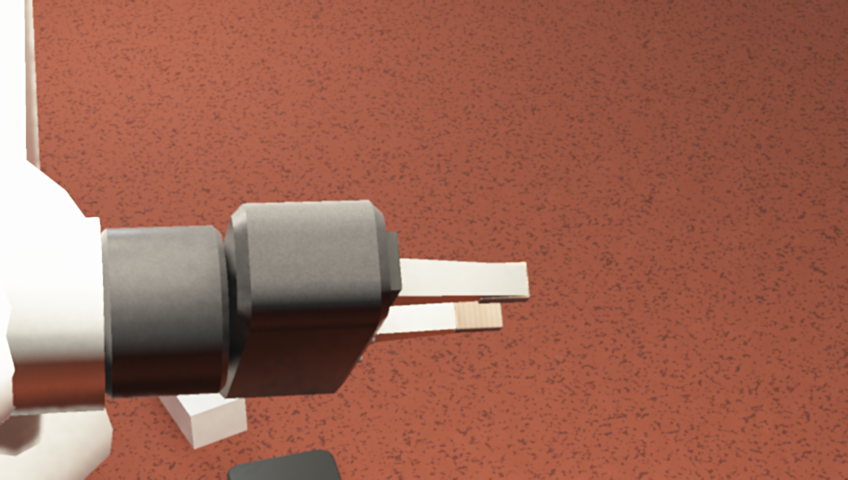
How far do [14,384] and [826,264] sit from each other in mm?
879

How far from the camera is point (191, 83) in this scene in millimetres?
1644

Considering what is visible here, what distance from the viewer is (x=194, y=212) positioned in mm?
1463

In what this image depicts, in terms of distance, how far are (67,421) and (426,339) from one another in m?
0.373

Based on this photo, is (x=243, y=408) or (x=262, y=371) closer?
(x=262, y=371)

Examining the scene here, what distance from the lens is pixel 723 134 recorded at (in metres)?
1.565

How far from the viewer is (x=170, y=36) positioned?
172.2 centimetres

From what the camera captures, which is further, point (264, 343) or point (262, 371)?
point (262, 371)

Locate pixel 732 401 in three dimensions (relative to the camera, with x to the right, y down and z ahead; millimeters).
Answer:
(229, 120, 1258)

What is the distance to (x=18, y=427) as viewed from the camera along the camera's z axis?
974mm

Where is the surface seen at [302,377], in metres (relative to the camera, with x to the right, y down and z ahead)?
(-0.053, 0.060, 0.740)

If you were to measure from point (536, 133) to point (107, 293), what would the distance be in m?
0.928

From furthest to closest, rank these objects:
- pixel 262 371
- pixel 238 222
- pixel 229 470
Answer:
1. pixel 229 470
2. pixel 262 371
3. pixel 238 222

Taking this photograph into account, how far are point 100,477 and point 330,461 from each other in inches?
6.38

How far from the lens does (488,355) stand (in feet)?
4.273

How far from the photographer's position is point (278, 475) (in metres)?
1.182

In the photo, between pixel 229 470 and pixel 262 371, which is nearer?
pixel 262 371

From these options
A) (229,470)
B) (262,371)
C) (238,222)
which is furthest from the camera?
(229,470)

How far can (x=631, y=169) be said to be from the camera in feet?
4.977

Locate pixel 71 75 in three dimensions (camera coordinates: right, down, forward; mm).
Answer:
(-345, -161, 1658)

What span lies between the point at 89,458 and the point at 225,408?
0.185 meters

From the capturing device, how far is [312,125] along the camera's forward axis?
1580 mm

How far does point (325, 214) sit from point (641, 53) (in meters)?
1.075
